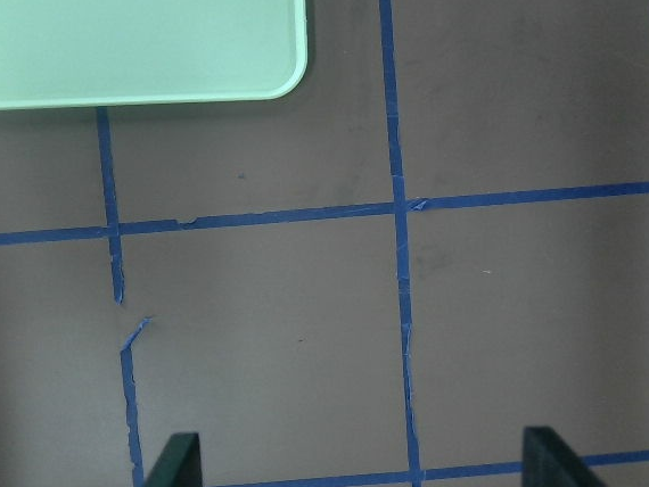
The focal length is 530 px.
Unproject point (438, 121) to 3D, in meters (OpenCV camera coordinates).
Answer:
(0.097, -0.104, 0.453)

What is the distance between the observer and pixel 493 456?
1.581 feet

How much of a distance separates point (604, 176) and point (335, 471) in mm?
354

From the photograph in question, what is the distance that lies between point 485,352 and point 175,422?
0.285 metres

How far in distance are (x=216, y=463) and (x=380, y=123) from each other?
0.336 m

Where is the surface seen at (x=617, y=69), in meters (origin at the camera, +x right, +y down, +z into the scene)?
(0.250, -0.148, 0.454)

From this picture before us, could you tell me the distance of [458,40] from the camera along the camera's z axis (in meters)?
0.448

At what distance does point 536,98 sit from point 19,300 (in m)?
0.479

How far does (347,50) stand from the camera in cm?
44.6

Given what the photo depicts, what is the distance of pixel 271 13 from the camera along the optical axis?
1.443 ft

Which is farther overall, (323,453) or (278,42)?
(323,453)

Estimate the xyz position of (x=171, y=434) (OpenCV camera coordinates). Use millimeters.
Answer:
(-138, 172, 471)

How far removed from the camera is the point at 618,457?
1.594ft

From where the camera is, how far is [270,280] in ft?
1.513

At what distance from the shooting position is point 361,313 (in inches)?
18.36

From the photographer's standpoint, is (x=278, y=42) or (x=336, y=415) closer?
(x=278, y=42)

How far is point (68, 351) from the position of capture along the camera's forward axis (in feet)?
1.514

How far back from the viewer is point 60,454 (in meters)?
0.470

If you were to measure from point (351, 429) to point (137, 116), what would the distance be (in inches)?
13.05

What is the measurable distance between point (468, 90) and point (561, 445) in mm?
372
